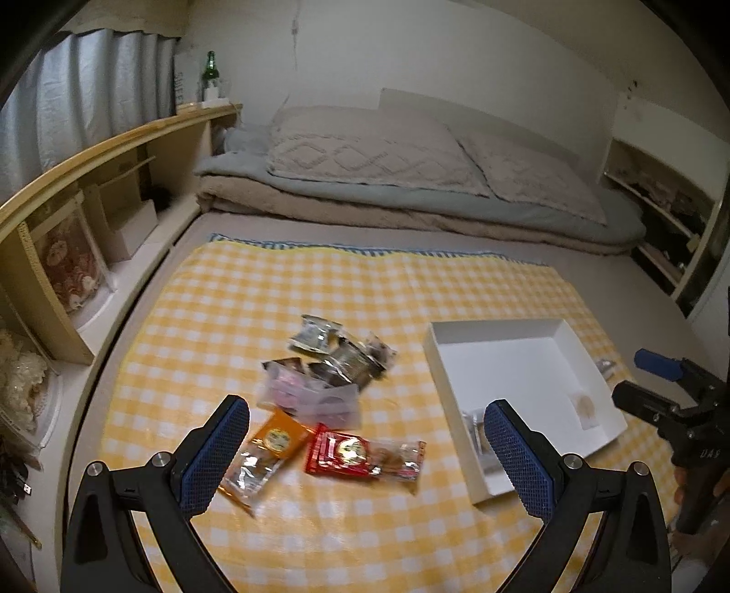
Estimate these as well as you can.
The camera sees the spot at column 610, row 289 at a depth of 31.3 inches.
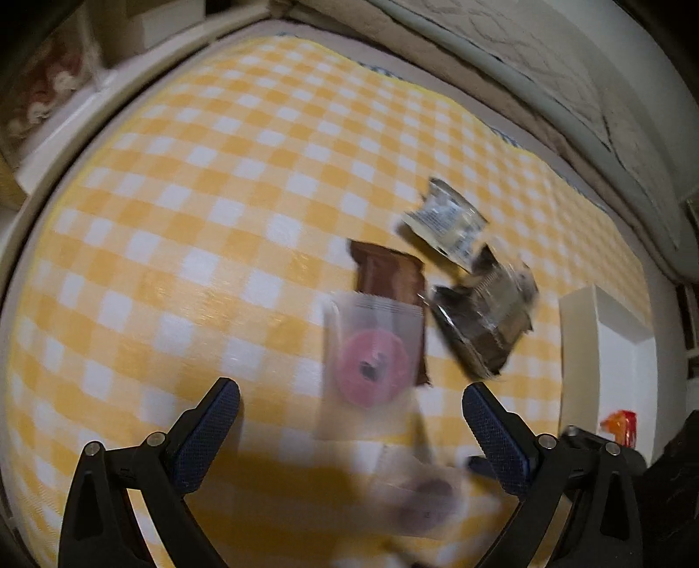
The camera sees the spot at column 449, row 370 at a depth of 6.6 inches.
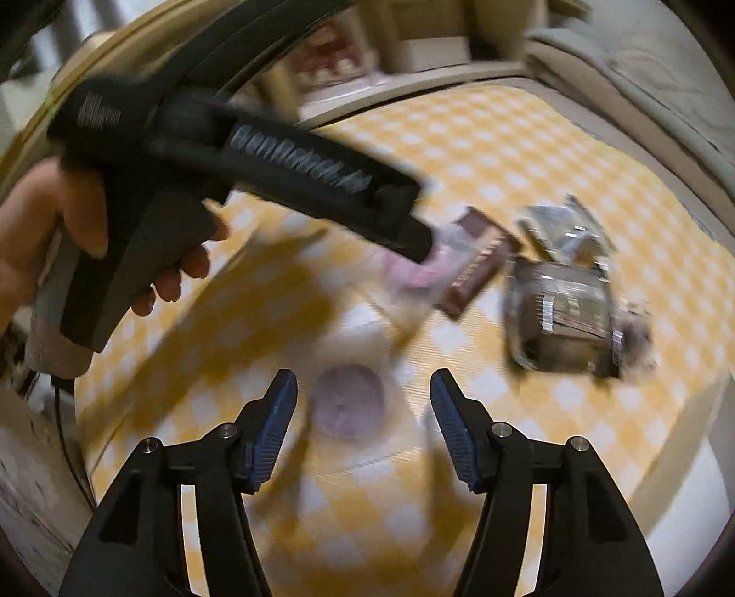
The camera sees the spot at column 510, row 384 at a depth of 5.2 inches.
